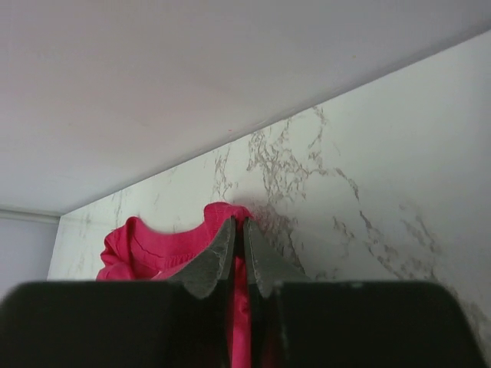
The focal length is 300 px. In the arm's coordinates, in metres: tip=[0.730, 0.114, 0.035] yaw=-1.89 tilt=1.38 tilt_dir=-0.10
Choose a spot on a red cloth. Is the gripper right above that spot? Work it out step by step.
Red cloth: pixel (139, 253)
Spot straight below the gripper: (242, 227)
Gap right in the image ≈ -0.157 m
Gap up in the image ≈ 0.011 m, after correcting for the viewing angle (in raw pixels, the point is below the landing spot)
Image right, in the arm's axes = (cos(yaw), sin(yaw)) = (cos(-1.89), sin(-1.89)) = (-0.314, -0.949)
Image up, in the arm's axes = (-sin(yaw), cos(yaw)) = (0.949, -0.314)
Move = gap right × image right + gap up × image up = -0.157 × (-0.314, -0.949) + 0.011 × (0.949, -0.314) = (0.060, 0.146) m
Goal = tip + move = (0.730, 0.114) + (0.060, 0.146) = (0.790, 0.260) m
Length of the move = √(0.060² + 0.146²) = 0.158 m
Lined up (within 0.02 m)? 0.158 ≥ 0.02, so no
